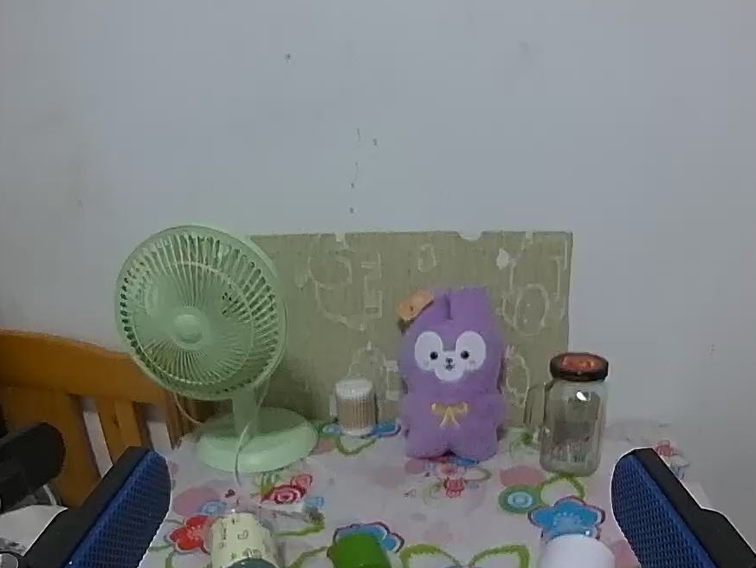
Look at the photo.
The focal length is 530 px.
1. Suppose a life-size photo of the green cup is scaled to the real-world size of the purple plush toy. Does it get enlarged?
Yes.
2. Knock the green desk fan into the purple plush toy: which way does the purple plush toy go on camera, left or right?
Right.
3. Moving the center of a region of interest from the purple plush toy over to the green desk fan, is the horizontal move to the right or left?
Left.
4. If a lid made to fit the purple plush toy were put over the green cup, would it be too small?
No.
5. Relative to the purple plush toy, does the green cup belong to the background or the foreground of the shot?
The foreground.
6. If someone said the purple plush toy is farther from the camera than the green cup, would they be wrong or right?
Right.
